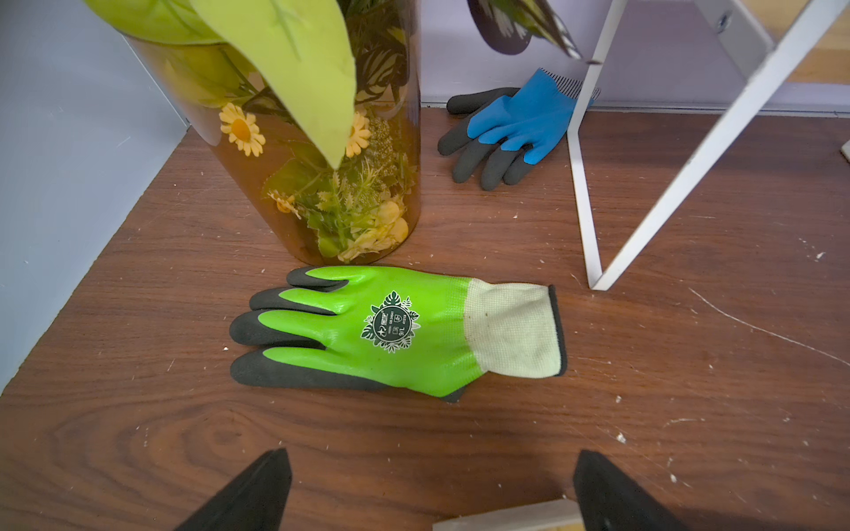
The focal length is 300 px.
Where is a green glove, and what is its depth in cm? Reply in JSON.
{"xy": [364, 327], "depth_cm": 21.9}
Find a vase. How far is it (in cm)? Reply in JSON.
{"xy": [341, 214], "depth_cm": 21.6}
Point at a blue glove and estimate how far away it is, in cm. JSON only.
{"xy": [518, 122], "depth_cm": 31.7}
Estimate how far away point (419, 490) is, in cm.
18.6
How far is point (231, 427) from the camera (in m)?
0.207
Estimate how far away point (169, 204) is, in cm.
31.5
